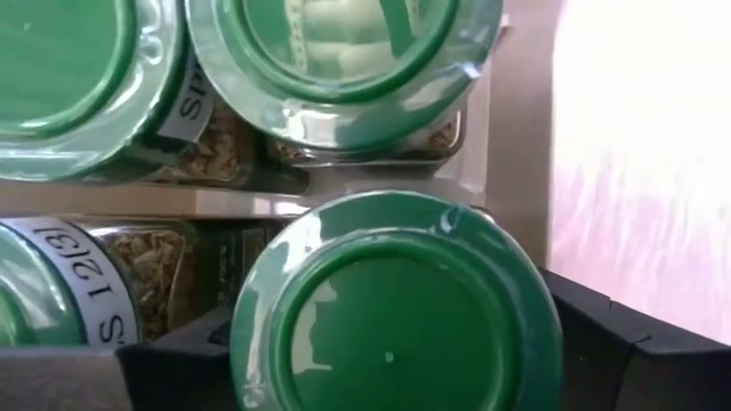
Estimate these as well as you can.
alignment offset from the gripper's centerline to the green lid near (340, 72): left: 0.014m and up: 0.056m
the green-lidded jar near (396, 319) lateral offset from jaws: left: 0.006m
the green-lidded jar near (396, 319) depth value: 0.056m
